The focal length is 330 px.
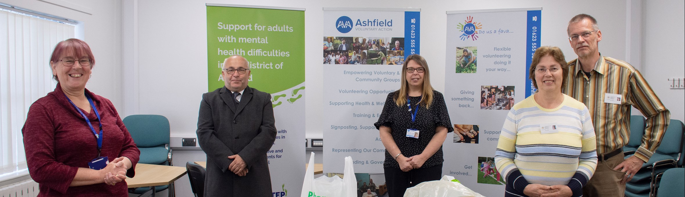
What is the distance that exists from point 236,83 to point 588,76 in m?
2.15

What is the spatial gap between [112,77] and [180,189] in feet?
4.99

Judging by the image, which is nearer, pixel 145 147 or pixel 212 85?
pixel 212 85

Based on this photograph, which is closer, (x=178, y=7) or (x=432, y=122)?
(x=432, y=122)

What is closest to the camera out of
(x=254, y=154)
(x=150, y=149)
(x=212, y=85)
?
(x=254, y=154)

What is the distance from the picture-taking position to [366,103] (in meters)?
2.85

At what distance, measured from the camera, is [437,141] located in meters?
2.16

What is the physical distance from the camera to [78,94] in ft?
5.33

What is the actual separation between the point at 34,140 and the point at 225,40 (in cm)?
152

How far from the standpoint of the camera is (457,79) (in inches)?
115

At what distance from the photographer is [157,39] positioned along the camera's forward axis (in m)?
3.82

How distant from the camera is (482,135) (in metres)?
2.90

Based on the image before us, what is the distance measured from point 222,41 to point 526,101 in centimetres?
225

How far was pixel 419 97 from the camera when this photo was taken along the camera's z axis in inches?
91.0

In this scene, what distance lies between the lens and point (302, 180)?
283 cm

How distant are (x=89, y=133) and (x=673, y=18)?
497cm

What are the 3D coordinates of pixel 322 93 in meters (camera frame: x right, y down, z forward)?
(-0.24, -0.06, 3.86)

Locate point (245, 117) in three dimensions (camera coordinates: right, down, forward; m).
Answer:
(-0.65, 0.13, 2.21)

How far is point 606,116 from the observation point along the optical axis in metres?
1.77

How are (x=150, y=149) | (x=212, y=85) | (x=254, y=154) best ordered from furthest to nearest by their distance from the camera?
1. (x=150, y=149)
2. (x=212, y=85)
3. (x=254, y=154)

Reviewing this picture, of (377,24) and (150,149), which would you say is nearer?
(377,24)

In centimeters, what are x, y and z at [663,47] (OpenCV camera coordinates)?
(339, -54, 346)

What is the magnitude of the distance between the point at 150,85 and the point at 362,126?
265 centimetres
